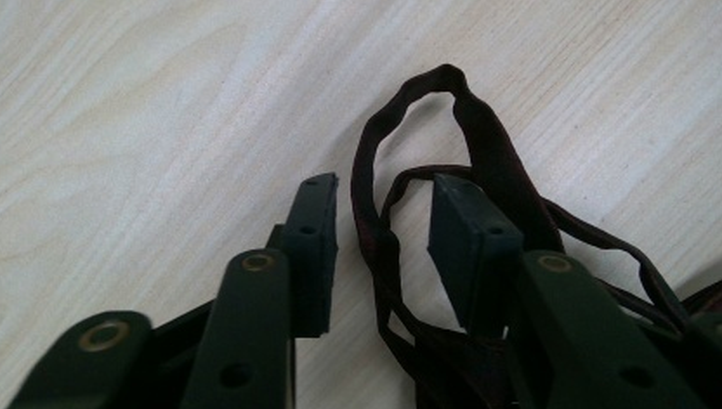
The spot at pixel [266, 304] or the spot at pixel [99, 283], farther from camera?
Of the spot at pixel [266, 304] and the spot at pixel [99, 283], the one farther from the camera is the spot at pixel [99, 283].
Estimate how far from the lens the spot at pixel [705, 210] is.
In camera coordinates, the spot at pixel [705, 210] has a depth of 12cm.
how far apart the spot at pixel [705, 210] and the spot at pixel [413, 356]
In the real scene, the spot at pixel [705, 210] and the spot at pixel [413, 356] are separated by 11cm, point to point.
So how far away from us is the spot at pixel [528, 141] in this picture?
The spot at pixel [528, 141] lies at roughly 12cm from the camera.
